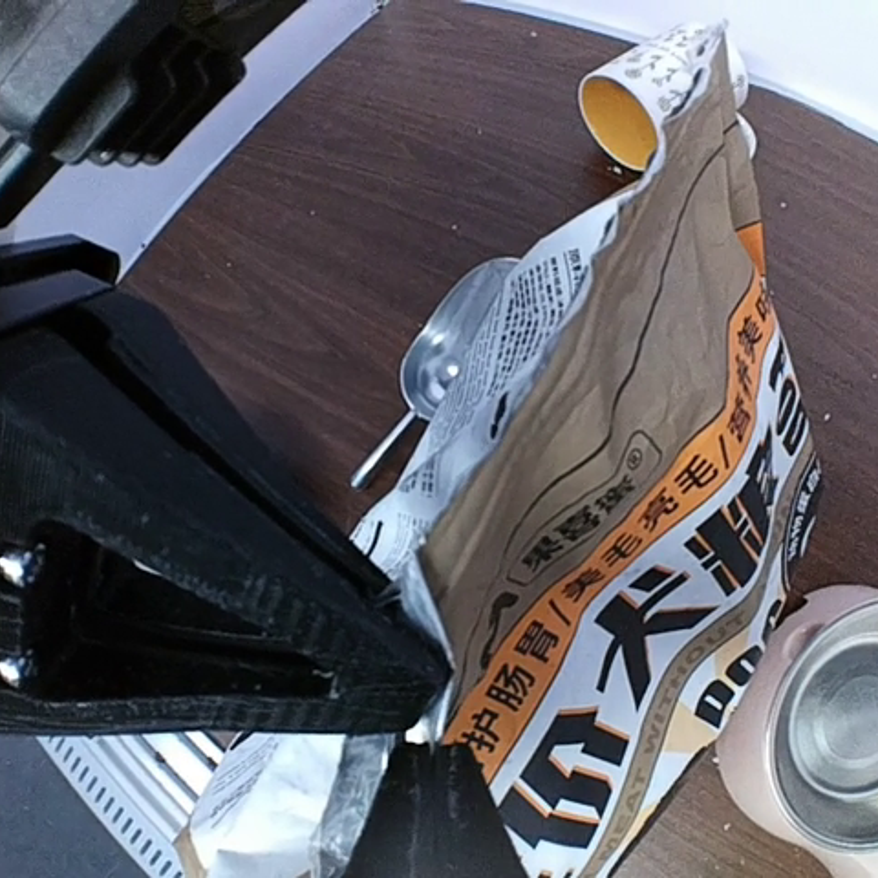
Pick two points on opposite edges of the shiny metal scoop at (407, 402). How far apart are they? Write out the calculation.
True span ≈ 17.4 cm
Edges: (356, 489), (493, 260)
Apparent span = √((493 - 356)² + (489 - 260)²) = 267 px
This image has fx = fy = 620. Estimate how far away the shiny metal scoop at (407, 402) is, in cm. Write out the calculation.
Depth = focal length · true span / apparent span = 620 · 17.4 / 267 = 40.4 cm
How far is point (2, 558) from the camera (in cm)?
6.4
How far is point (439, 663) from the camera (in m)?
0.090
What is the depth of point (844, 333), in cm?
36.9
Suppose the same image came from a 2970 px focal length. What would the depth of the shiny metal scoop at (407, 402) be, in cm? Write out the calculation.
Depth = focal length · true span / apparent span = 2970 · 17.4 / 267 = 193.6 cm
